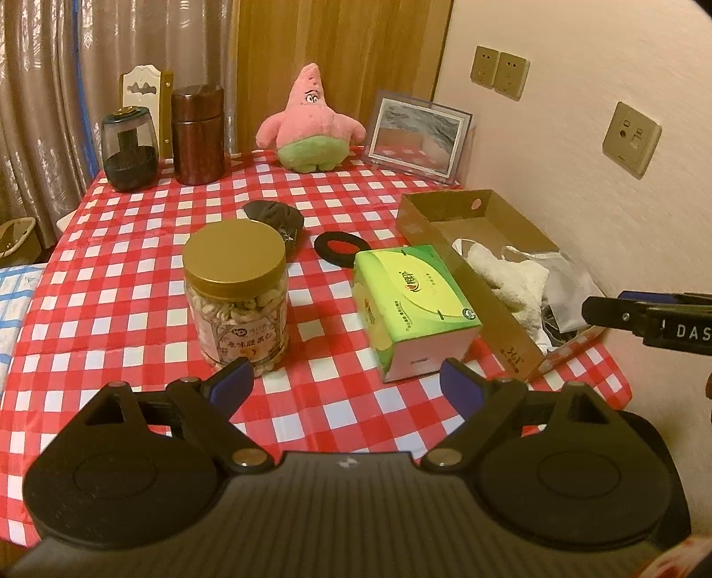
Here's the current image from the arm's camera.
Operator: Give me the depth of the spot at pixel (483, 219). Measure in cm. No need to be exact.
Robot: 62 cm
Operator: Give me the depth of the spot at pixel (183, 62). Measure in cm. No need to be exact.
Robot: 113 cm
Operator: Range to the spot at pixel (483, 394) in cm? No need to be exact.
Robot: 9 cm
